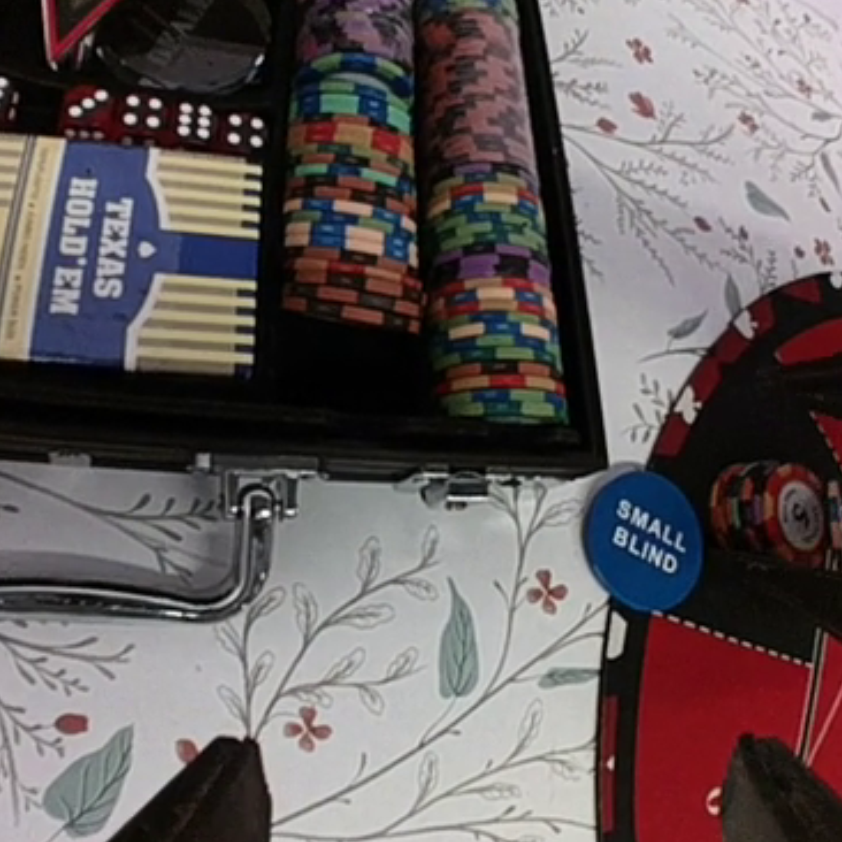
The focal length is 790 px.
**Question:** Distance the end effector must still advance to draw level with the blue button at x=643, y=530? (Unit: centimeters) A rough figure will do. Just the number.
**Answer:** 15

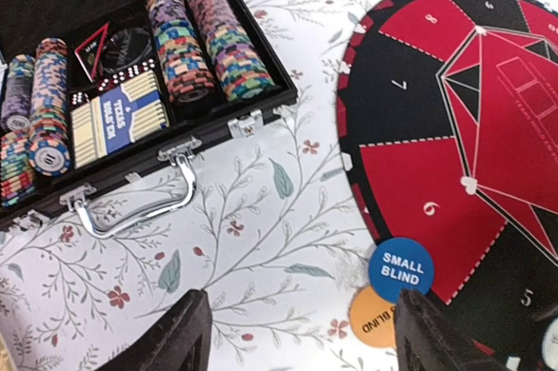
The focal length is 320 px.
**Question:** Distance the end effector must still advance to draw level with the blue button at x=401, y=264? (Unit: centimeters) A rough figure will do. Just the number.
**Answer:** 9

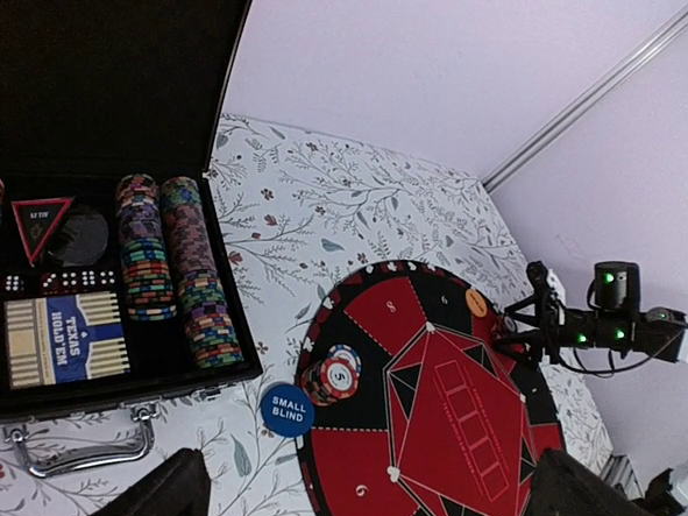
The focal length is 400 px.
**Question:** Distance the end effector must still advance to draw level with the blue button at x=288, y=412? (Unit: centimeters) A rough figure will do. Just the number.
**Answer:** 18

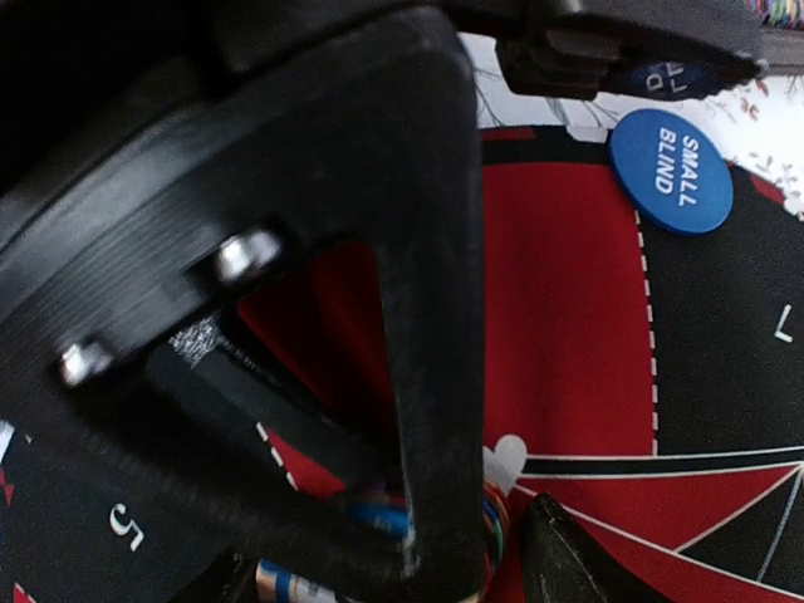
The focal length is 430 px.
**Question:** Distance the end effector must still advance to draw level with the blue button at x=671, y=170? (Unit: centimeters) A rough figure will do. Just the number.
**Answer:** 6

